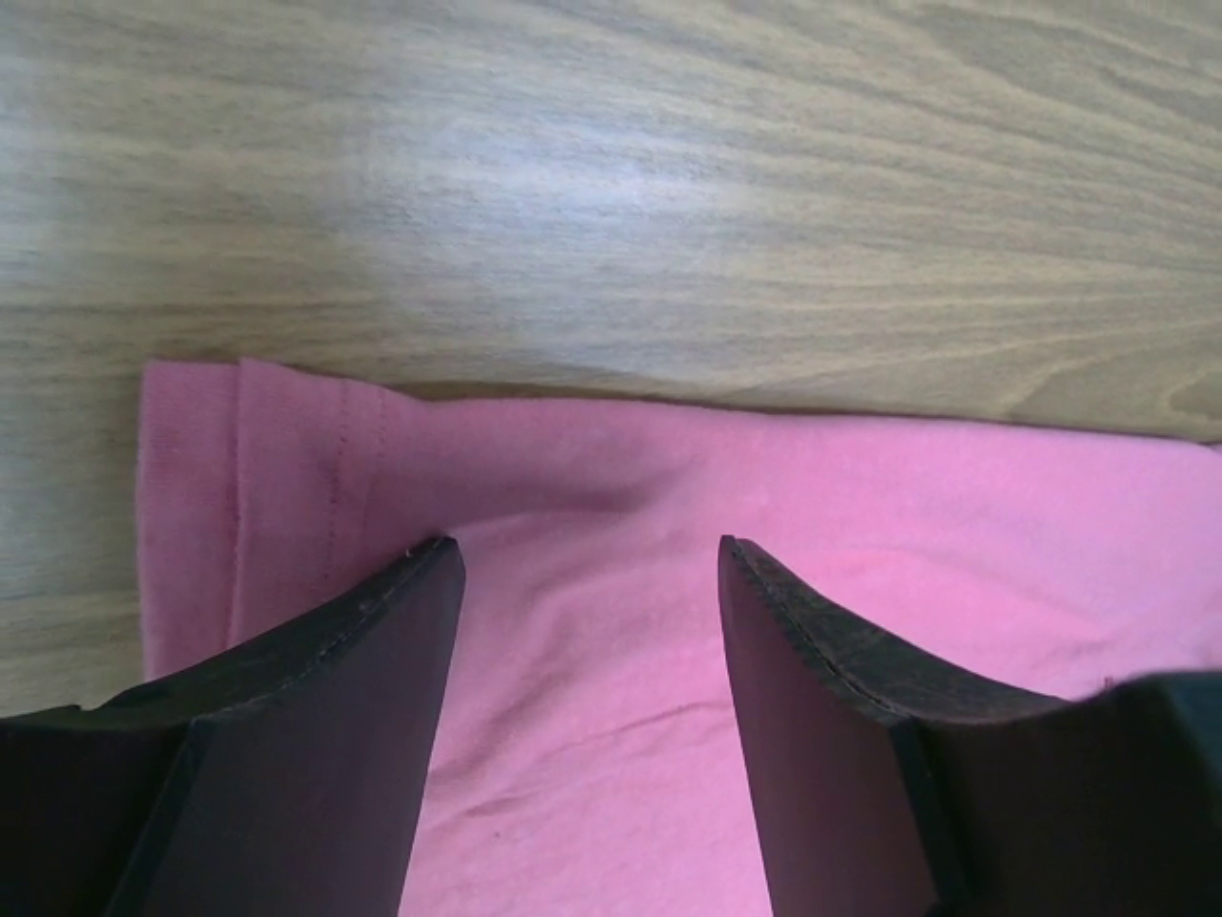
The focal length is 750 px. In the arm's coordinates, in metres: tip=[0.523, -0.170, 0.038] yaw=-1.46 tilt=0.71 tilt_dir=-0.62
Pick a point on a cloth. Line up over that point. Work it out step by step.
Cloth: pixel (1045, 558)
Going straight down, the gripper lands at: (549, 518)
Offset right in the image ≈ 0.203 m
Offset up in the image ≈ -0.066 m
Image right, in the arm's axes = (cos(yaw), sin(yaw)) = (cos(-1.46), sin(-1.46)) = (0.111, -0.994)
Image up, in the arm's axes = (-sin(yaw), cos(yaw)) = (0.994, 0.111)
Move = offset right · image right + offset up · image up = 0.203 · (0.111, -0.994) + (-0.066) · (0.994, 0.111) = (-0.043, -0.209) m
Target = tip + move = (0.523, -0.170) + (-0.043, -0.209) = (0.480, -0.379) m
Length of the move = √((-0.043)² + (-0.209)²) = 0.213 m
Lined up before the move (within 0.02 m)? 0.213 ≥ 0.02, so no
